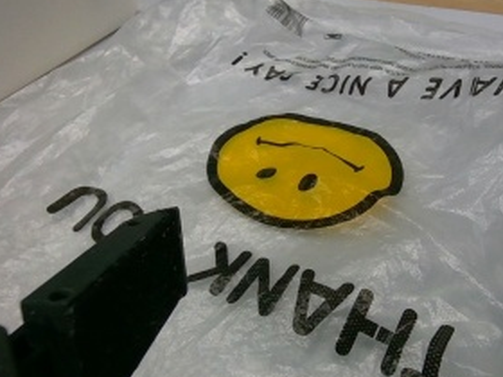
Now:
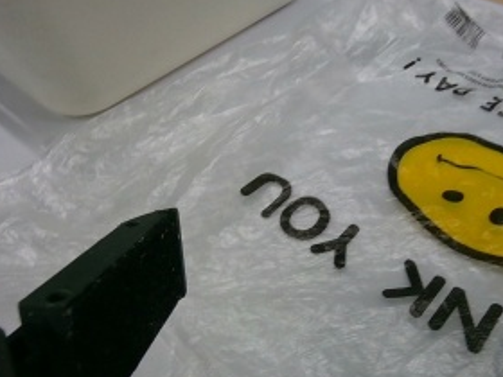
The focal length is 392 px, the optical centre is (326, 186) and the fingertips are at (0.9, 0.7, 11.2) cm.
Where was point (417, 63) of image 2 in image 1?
[245, 57]
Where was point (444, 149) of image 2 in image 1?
[265, 132]
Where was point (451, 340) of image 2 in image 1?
[245, 308]
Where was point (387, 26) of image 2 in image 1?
[209, 26]
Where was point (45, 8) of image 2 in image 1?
out of view
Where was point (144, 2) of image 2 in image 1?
out of view
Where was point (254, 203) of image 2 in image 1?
[64, 219]
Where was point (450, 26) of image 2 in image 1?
[273, 18]
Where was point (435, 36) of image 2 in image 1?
[260, 30]
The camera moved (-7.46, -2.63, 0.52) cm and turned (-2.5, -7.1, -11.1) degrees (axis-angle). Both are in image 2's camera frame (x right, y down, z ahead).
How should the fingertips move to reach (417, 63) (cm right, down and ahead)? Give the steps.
Match in image 1: (245, 57)
Lens distortion: small
With the camera's turn undone = (245, 57) rotated by (2.5, 7.1, 11.1) degrees = (321, 31)
Disparity in x = 321 - 417 = -96 px
Pixels from centre = 321 - 326 = -5 px
Depth = (focal length * move right - pixels from centre * move ahead) / disparity = (392 * (-7.46) - (-5) * 0.52) / (-96) = (-2924.32 - (-2.6)) / (-96) = -2921.72 / (-96) = 30.4 cm
Right of the camera = (x - centre x) * depth / focal length = (417 - 326) * 30.4 / 392 = 7.1 cm
Down from the camera = (y - centre y) * depth / focal length = (63 - 186) * 30.4 / 392 = -9.5 cm
From the fingertips = (right, down, depth) - fingertips = (7.1, -9.5, 30.4) - (0.9, 0.7, 11.2) = (6.2, -10.2, 19.2) cm
Between the fingers? no
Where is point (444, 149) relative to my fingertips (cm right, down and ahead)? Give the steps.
Match in image 1: (265, 132)
Lens distortion: small
With the camera's turn undone = (265, 132) rotated by (2.5, 7.1, 11.1) degrees = (327, 109)
Disparity in x = 327 - 444 = -117 px
Pixels from centre = 327 - 326 = 1 px
Depth = (focal length * move right - pixels from centre * move ahead) / disparity = (392 * (-7.46) - 1 * 0.52) / (-117) = (-2924.32 - 0.52) / (-117) = -2924.84 / (-117) = 25.0 cm
Right of the camera = (x - centre x) * depth / focal length = (444 - 326) * 25.0 / 392 = 7.5 cm
Down from the camera = (y - centre y) * depth / focal length = (149 - 186) * 25.0 / 392 = -2.4 cm
From the fingertips = (right, down, depth) - fingertips = (7.5, -2.4, 25.0) - (0.9, 0.7, 11.2) = (6.6, -3.1, 13.8) cm
Between the fingers? no
